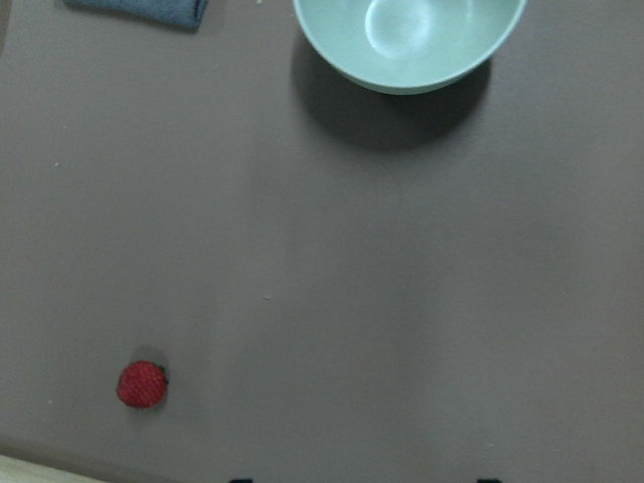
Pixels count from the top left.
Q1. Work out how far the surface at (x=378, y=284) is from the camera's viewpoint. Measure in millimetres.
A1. The camera is 311 millimetres from the surface at (x=378, y=284).

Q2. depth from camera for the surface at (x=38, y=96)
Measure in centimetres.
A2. It's 35.5 centimetres away.

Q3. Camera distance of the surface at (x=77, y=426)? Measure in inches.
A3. About 13.2 inches from the camera.

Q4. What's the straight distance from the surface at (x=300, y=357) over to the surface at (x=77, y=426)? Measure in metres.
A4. It's about 0.172 metres.

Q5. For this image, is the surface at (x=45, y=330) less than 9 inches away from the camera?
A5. no

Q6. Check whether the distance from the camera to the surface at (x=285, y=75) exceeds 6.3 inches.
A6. yes

